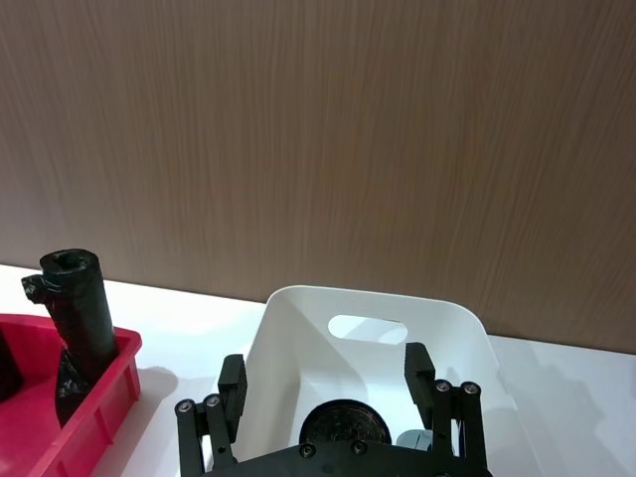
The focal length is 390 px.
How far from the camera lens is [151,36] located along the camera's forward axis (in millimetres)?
399

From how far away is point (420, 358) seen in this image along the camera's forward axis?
151mm

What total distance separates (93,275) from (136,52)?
0.816 ft

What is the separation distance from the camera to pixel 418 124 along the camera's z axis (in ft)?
1.31

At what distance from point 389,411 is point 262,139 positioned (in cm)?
31.7

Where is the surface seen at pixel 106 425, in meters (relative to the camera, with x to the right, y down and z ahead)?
(-0.180, 0.160, 0.332)

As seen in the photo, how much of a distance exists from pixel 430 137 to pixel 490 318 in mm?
250

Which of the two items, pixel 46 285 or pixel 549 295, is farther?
pixel 549 295

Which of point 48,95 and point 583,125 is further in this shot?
point 48,95

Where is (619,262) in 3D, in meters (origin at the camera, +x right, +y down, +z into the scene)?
(0.340, 0.027, 0.435)

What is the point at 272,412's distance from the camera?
1.224 feet

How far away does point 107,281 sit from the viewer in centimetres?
56.8

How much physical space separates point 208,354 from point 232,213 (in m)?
0.17

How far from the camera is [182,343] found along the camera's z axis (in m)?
0.47

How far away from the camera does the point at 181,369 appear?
0.43 m

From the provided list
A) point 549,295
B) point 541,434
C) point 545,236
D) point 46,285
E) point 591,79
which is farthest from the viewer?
point 549,295

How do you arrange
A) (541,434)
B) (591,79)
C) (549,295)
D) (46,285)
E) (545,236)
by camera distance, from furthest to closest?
1. (549,295)
2. (545,236)
3. (541,434)
4. (591,79)
5. (46,285)

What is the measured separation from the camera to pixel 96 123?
1.493 feet

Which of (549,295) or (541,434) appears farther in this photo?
(549,295)

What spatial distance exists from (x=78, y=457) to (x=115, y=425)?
54 mm

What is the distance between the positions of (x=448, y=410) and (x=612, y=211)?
39.7cm

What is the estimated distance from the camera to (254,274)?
524 mm

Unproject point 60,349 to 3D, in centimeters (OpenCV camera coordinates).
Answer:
(-25.4, 10.9, 38.4)
